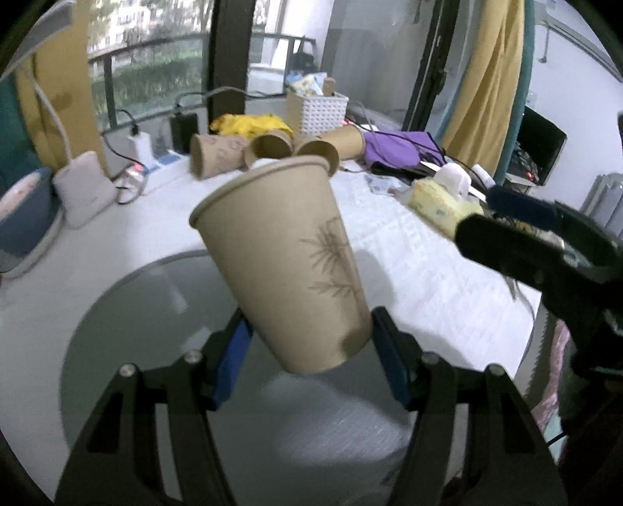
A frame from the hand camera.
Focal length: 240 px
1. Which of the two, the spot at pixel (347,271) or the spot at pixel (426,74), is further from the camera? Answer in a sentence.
Comparing the spot at pixel (347,271) with the spot at pixel (426,74), the object at greater depth is the spot at pixel (426,74).
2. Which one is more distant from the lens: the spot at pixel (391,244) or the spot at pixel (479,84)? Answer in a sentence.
Of the spot at pixel (391,244) and the spot at pixel (479,84), the more remote from the camera is the spot at pixel (479,84).
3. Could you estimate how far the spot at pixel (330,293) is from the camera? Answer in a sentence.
Along the camera's viewing axis, the spot at pixel (330,293) is 8.8cm out.
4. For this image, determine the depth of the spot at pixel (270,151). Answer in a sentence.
The spot at pixel (270,151) is at a depth of 35.0cm.
